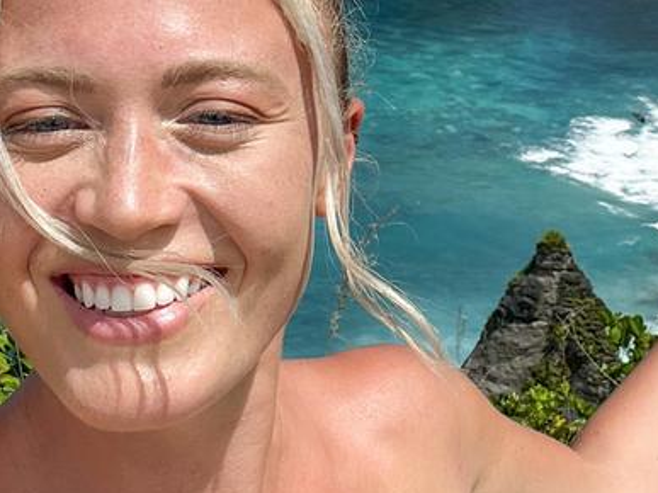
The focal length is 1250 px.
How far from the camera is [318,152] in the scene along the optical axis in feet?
4.77

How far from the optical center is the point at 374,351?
194cm

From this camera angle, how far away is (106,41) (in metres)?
1.29

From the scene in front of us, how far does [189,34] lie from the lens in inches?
51.5

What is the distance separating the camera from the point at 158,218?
1292 millimetres

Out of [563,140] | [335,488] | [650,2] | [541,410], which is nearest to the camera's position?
[335,488]

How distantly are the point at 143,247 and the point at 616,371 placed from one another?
15.9 feet

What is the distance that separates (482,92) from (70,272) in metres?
33.3

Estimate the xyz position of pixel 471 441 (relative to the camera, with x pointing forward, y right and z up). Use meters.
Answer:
(1.87, 0.21, -0.29)

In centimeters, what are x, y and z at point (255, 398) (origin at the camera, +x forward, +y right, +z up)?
(152, -9, -18)

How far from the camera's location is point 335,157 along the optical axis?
58.8 inches

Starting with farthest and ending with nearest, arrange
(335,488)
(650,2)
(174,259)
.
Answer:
(650,2) → (335,488) → (174,259)

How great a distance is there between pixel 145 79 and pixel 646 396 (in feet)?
3.55

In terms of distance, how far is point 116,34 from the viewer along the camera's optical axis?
1.29m

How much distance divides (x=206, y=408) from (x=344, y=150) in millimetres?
351

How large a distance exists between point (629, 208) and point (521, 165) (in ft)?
11.4

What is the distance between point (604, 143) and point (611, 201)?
412cm

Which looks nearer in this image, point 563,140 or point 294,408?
point 294,408

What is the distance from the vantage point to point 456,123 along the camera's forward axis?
104 ft

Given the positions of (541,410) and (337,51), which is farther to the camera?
(541,410)

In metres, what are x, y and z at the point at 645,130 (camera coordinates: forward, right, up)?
(31.09, 7.96, 2.93)

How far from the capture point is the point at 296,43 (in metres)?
1.41

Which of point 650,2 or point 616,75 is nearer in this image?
point 616,75
